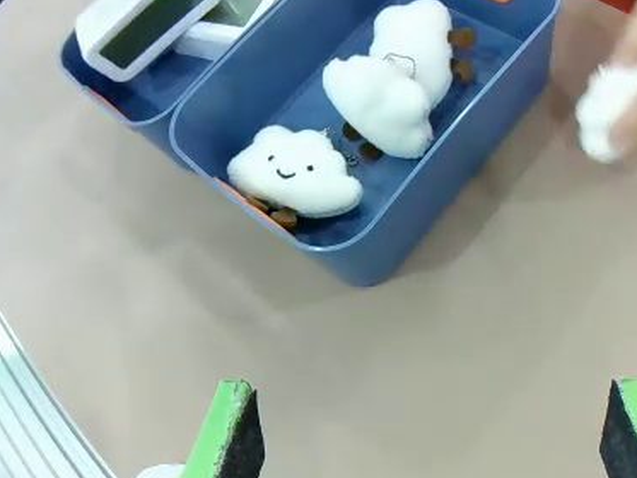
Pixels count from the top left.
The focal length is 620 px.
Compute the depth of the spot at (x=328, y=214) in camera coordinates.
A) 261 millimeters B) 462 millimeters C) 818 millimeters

B

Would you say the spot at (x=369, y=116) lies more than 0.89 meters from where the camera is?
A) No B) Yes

A

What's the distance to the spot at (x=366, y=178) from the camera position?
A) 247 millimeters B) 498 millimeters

B

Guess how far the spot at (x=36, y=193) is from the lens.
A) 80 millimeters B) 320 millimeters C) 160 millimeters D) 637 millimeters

D

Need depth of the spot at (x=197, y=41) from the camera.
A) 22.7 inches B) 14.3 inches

A

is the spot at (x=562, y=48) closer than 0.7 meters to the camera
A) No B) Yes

B

